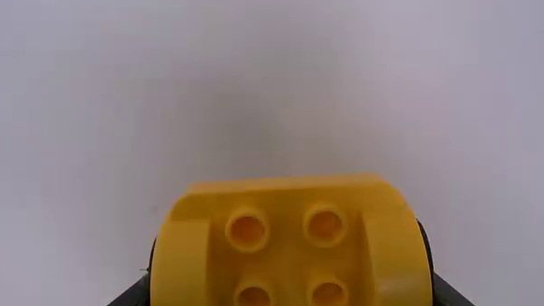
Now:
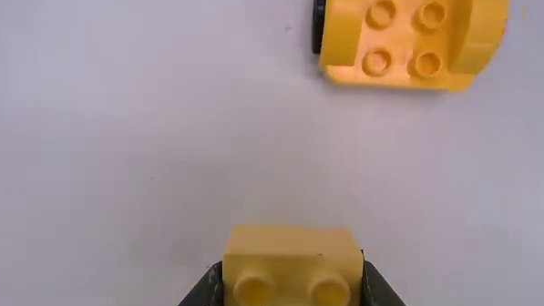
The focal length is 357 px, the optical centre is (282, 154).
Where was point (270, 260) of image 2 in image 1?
moved
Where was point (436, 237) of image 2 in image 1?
out of view
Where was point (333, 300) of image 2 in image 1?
moved
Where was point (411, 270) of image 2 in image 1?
out of view
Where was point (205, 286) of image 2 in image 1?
on the gripper
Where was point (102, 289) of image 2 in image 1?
out of view
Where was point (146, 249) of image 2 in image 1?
out of view
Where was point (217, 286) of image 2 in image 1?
on the gripper
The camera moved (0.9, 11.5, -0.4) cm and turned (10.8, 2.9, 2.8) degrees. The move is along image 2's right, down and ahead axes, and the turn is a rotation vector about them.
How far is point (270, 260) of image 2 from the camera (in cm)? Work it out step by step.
Match in image 1: it moved, so can't triangulate
Estimated depth ≈ 8.2 cm
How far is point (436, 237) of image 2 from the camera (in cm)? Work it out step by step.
Match in image 1: out of view, so can't triangulate
Estimated depth ≈ 14.8 cm
